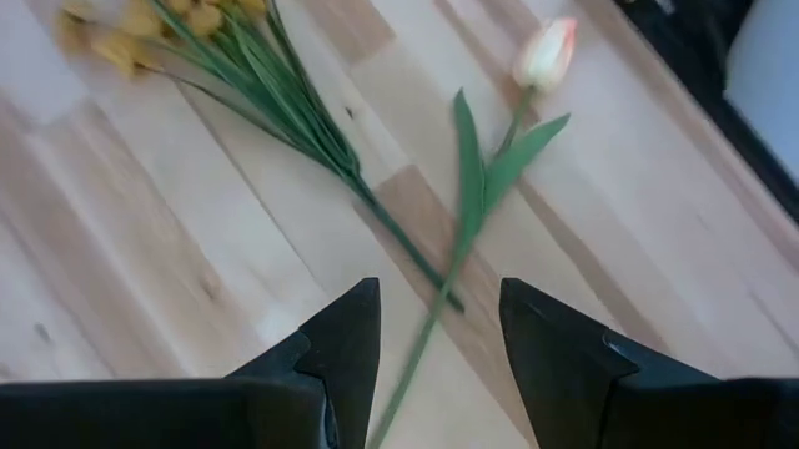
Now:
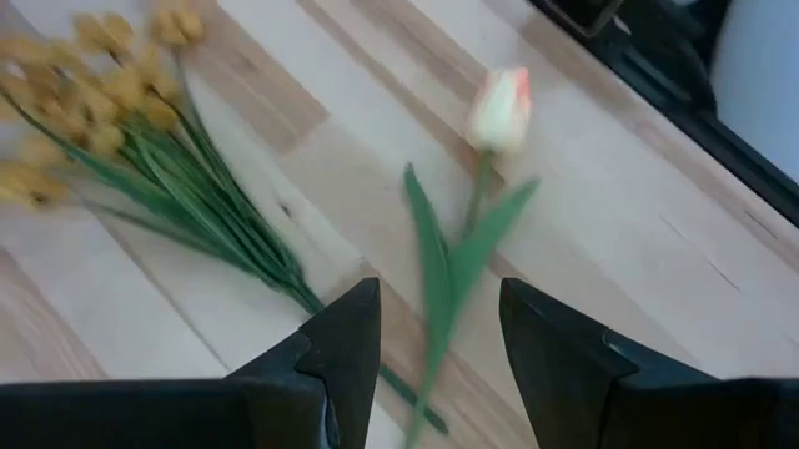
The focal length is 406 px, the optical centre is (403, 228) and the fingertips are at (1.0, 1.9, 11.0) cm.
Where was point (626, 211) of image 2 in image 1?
[635, 157]
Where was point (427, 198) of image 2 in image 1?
[473, 121]
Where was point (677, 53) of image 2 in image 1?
[702, 28]
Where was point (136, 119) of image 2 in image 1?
[231, 6]
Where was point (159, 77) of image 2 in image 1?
out of view
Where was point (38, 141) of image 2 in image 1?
[139, 11]
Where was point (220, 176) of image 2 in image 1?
[297, 72]
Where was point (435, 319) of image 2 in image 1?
[465, 223]
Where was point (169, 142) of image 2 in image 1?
[255, 33]
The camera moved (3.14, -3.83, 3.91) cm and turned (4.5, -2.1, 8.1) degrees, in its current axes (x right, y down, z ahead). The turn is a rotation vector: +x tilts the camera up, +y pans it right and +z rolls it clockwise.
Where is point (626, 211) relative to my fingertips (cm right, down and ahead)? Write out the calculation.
Match in image 1: (635, 157)
Lens distortion: small
With the camera's turn undone = (635, 157) rotated by (-4.5, 2.1, -8.1) degrees = (641, 155)
Parallax in y = 155 − 211 = -56 px
Pixels from centre = 155 − 228 = -73 px
Depth = (focal length × move down − pixels from centre × move ahead) / parallax = (406 × (-3.83) − (-73) × 3.91) / (-56) = (-1554.98 − (-285.43)) / (-56) = -1269.55 / (-56) = 22.7 cm
Right of the camera ≈ 12.6 cm
Down from the camera ≈ -1.0 cm
From the fingertips = (right, down, depth) − fingertips = (12.6, -1.0, 22.7) − (1.0, 1.9, 11.0) = (11.6, -2.9, 11.7) cm
Between the fingers? no
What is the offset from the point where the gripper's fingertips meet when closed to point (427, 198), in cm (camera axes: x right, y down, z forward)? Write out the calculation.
Match in image 1: (473, 121)
Lens distortion: small
With the camera's turn undone = (473, 121) rotated by (-4.5, 2.1, -8.1) degrees = (474, 144)
Parallax in y = 144 − 198 = -54 px
Pixels from centre = 144 − 228 = -84 px
Depth = (focal length × move down − pixels from centre × move ahead) / parallax = (406 × (-3.83) − (-84) × 3.91) / (-54) = (-1554.98 − (-328.44)) / (-54) = -1226.54 / (-54) = 22.7 cm
Right of the camera = (x − centre x) × depth / focal length = (427 − 403) × 22.7 / 406 = 1.3 cm
Down from the camera = (y − centre y) × depth / focal length = (198 − 228) × 22.7 / 406 = -1.7 cm
From the fingertips = (right, down, depth) − fingertips = (1.3, -1.7, 22.7) − (1.0, 1.9, 11.0) = (0.3, -3.6, 11.7) cm
Between the fingers? no
